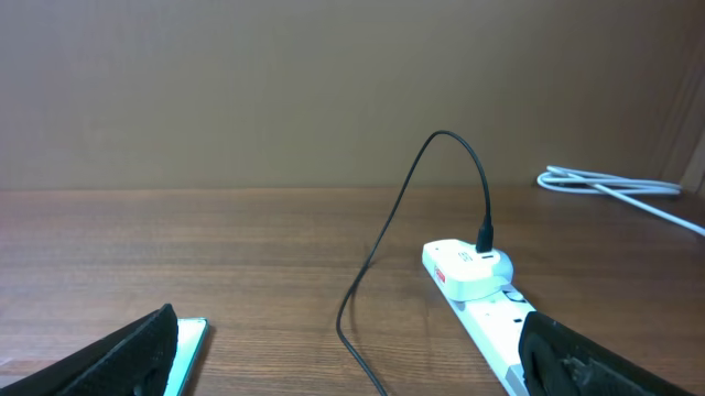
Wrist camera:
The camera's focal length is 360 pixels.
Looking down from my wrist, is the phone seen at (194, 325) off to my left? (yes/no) Yes.
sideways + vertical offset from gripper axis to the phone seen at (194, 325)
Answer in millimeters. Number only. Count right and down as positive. -146, 176
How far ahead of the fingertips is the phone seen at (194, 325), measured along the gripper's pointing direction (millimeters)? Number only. 180
